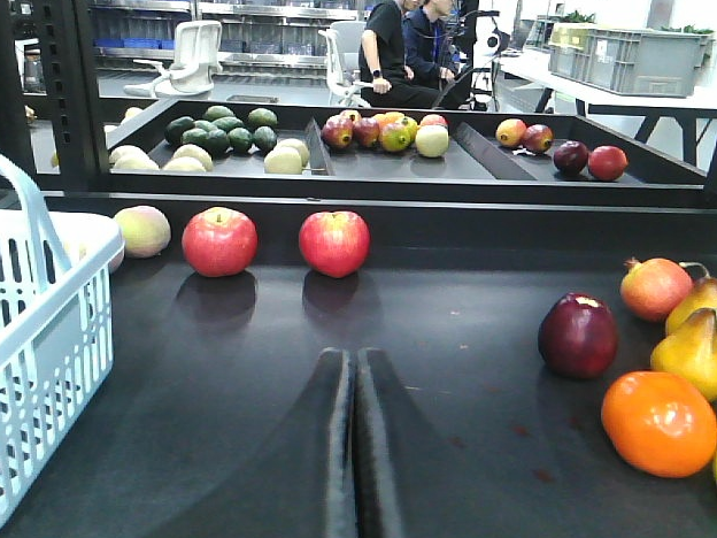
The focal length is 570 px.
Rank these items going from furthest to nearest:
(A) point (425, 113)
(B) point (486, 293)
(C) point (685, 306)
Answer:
(A) point (425, 113) → (B) point (486, 293) → (C) point (685, 306)

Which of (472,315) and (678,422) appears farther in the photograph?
(472,315)

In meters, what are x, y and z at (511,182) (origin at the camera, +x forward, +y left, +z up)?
(1.001, -0.269, 0.153)

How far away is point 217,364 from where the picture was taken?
0.59 m

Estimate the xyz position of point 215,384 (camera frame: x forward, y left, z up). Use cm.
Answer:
(56.4, 14.1, -11.3)

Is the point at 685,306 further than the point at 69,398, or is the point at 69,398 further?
the point at 685,306

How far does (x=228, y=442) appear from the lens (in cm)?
49.3

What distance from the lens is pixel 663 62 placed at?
2.04 metres

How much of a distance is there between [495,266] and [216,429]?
1.663 feet

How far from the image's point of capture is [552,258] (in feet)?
2.94

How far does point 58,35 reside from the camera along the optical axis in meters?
0.77

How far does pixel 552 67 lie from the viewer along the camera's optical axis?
8.914ft

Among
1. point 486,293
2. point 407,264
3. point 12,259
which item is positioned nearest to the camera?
point 12,259

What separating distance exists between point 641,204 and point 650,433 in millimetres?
662

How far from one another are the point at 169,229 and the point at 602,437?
62.9cm

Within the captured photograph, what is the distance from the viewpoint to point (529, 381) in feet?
1.96

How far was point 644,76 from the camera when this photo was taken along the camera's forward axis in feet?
6.76

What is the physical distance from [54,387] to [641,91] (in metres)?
2.20

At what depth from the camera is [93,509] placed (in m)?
0.42

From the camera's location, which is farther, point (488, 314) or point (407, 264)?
point (407, 264)

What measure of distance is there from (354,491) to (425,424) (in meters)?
0.04

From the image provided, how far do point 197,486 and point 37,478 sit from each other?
4.80 inches

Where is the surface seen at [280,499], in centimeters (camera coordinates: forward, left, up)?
(6.7, 0.9, -2.7)
